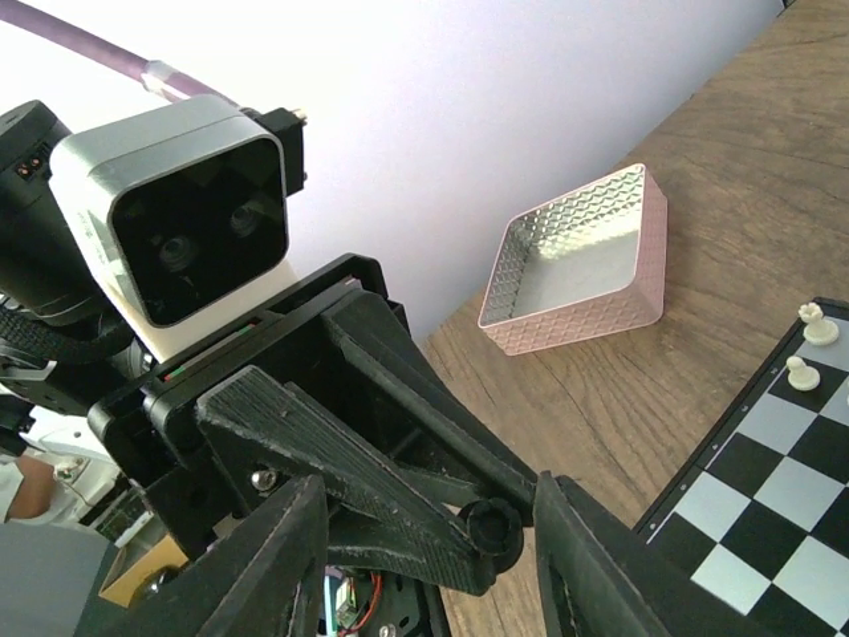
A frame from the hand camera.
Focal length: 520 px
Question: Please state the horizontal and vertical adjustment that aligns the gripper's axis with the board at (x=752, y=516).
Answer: right by 185 mm and down by 154 mm

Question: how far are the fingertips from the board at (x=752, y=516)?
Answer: ~282 mm

